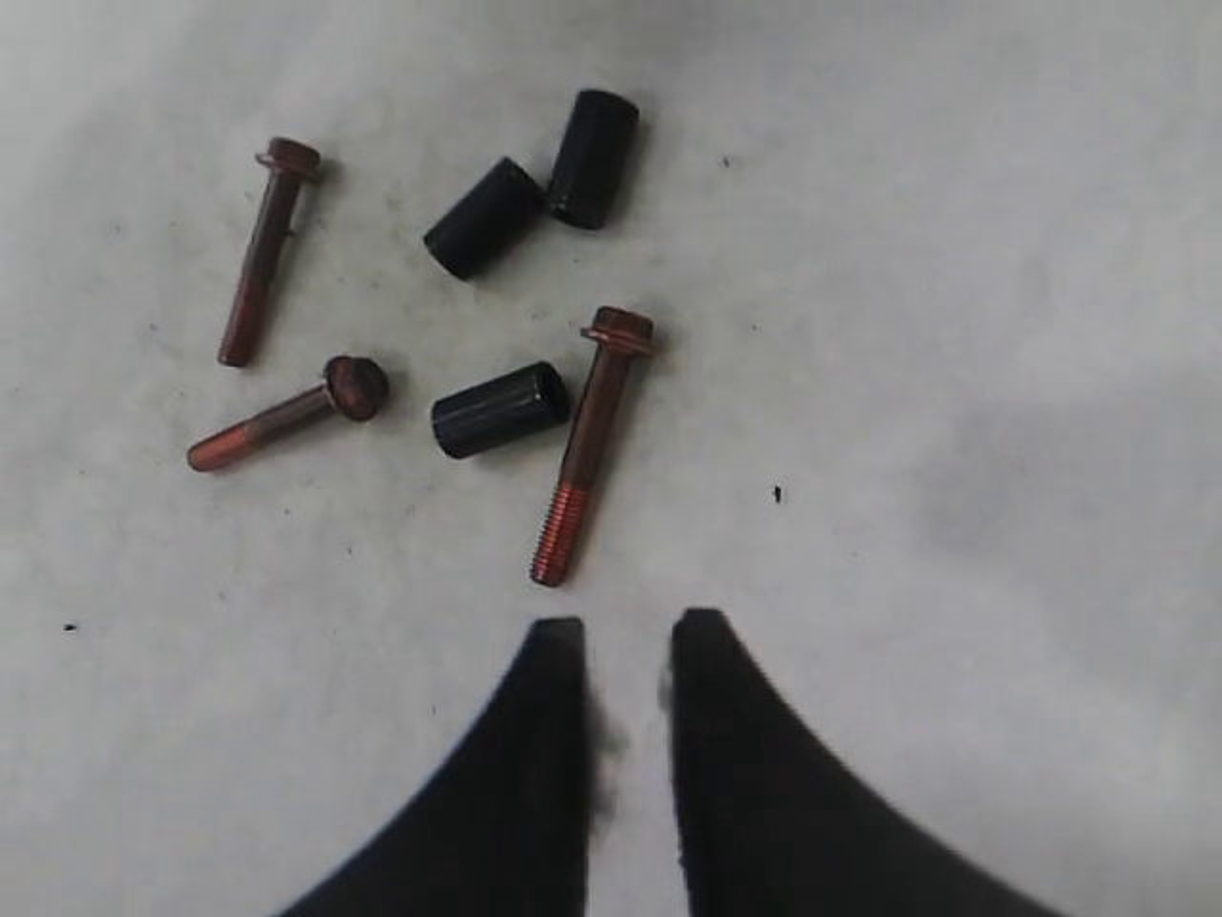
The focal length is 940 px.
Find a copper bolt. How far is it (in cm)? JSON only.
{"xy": [294, 163], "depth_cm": 28.3}
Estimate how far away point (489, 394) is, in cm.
24.2
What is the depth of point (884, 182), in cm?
22.0
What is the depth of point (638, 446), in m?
0.235
